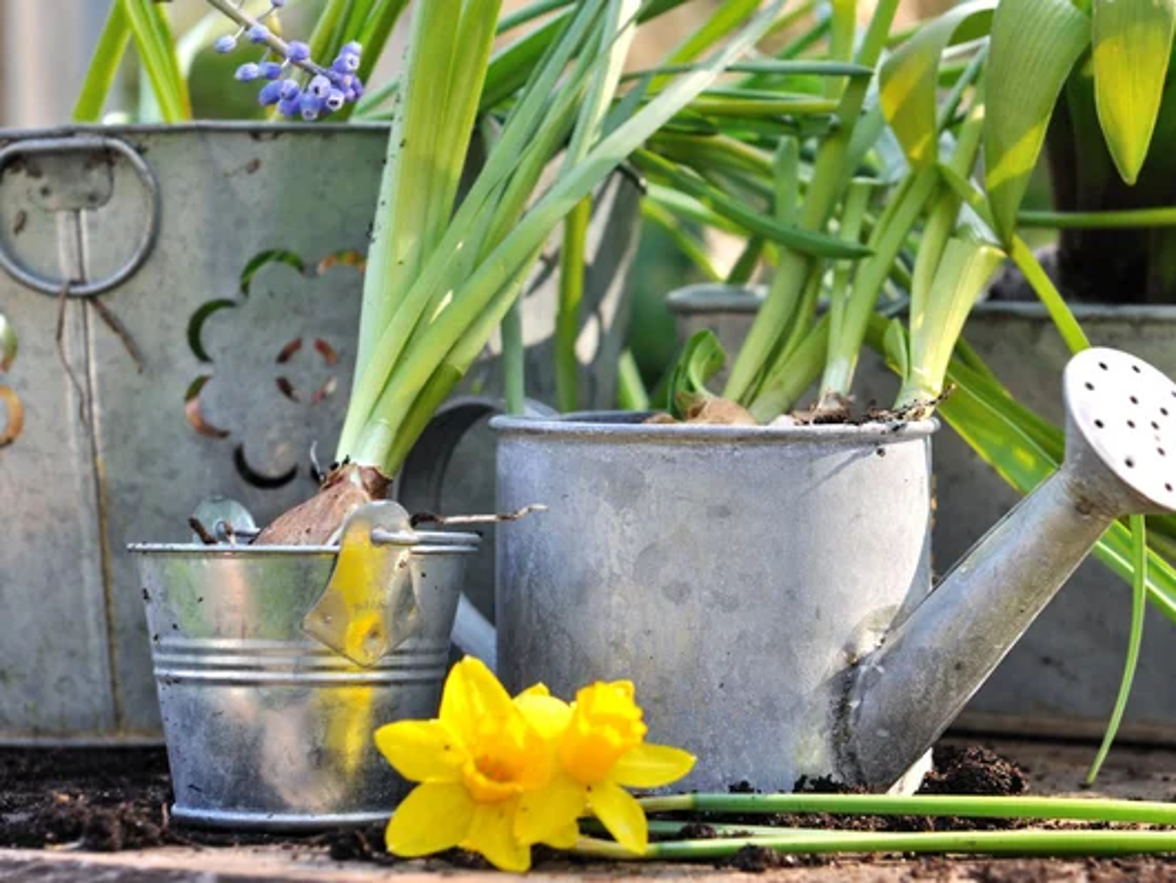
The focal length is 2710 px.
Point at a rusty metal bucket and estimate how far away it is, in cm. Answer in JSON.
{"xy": [287, 682], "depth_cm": 77.6}
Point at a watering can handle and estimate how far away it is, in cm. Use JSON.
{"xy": [433, 480], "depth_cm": 90.0}
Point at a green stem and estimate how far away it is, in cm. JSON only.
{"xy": [959, 808], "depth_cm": 74.8}
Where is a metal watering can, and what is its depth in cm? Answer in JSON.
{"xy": [813, 569], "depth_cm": 79.8}
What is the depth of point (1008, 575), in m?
0.780
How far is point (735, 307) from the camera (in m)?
1.045
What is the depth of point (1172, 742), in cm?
97.0
